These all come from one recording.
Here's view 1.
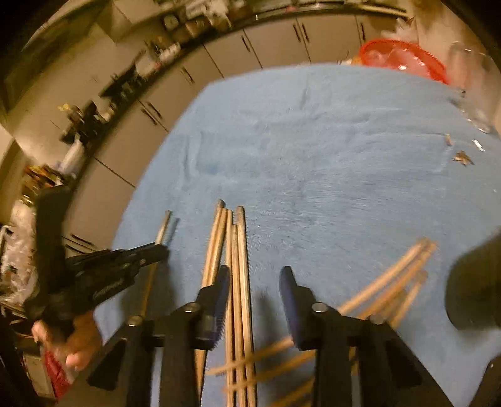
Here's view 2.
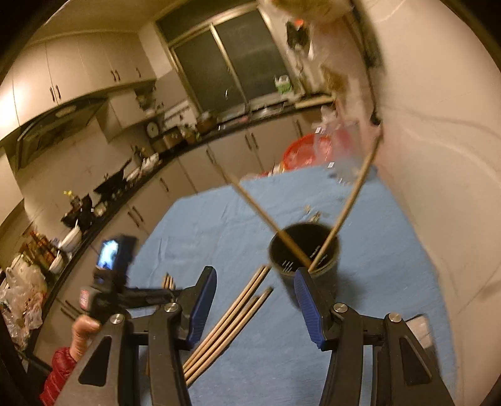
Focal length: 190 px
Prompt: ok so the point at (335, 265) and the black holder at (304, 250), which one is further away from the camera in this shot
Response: The black holder at (304, 250).

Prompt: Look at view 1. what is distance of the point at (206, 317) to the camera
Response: 0.080 m.

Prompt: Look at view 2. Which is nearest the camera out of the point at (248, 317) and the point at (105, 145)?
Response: The point at (248, 317).

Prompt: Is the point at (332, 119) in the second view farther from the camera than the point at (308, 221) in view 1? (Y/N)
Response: Y.

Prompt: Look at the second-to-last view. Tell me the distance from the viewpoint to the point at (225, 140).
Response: 0.289 m.

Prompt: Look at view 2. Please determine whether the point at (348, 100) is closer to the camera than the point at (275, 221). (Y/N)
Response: N.

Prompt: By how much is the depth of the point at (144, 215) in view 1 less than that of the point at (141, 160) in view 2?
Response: 1.394 m.

